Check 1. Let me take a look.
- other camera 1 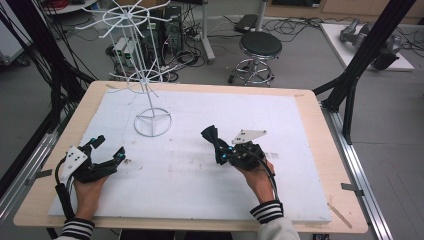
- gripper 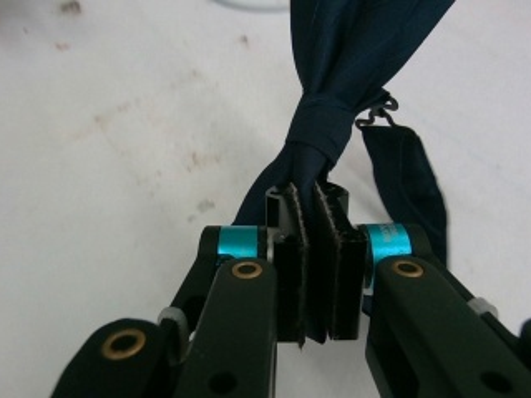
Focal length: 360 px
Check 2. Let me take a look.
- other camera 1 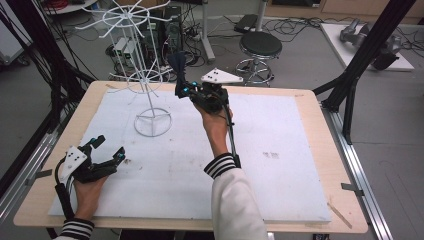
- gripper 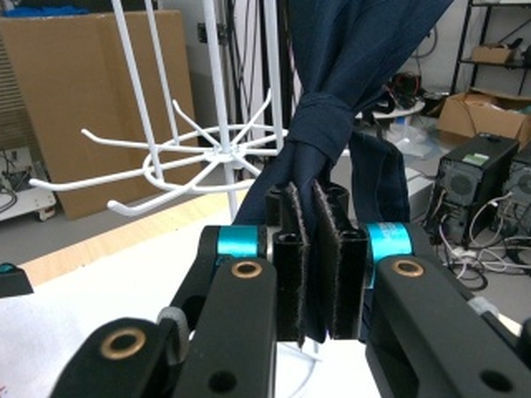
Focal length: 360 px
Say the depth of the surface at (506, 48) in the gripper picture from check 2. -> 96.5 inches
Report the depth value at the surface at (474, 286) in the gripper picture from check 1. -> 6.4 inches
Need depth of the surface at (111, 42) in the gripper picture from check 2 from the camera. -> 65.2 inches
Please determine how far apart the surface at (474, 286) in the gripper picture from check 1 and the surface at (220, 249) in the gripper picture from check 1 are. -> 5.2 inches
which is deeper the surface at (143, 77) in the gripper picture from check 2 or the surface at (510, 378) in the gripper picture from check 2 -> the surface at (143, 77) in the gripper picture from check 2
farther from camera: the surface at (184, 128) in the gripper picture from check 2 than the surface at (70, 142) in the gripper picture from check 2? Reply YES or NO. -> YES
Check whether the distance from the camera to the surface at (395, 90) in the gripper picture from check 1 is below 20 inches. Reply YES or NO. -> YES
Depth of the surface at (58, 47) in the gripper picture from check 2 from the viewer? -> 60.6 inches
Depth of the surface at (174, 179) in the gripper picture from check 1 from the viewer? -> 7.8 inches
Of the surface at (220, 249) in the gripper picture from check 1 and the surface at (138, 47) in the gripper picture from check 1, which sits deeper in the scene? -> the surface at (138, 47) in the gripper picture from check 1
